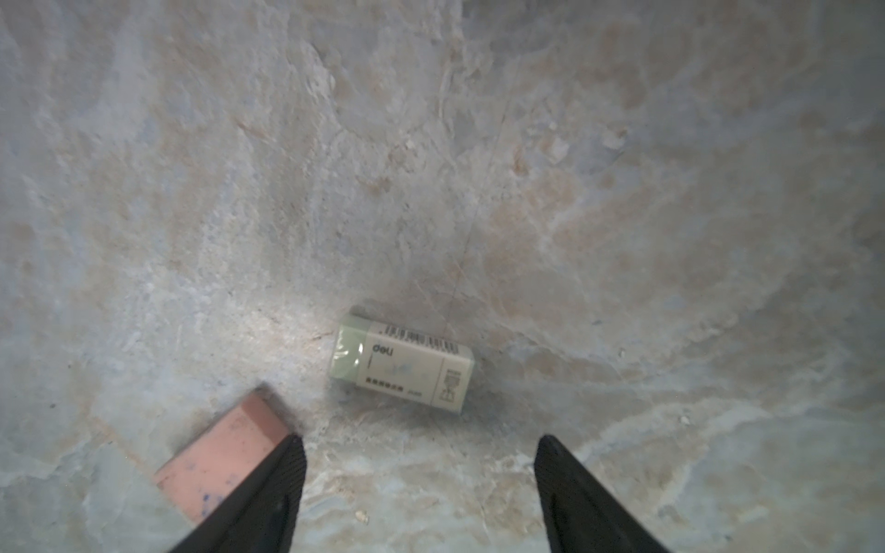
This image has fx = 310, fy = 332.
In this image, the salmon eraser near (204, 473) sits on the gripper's left.
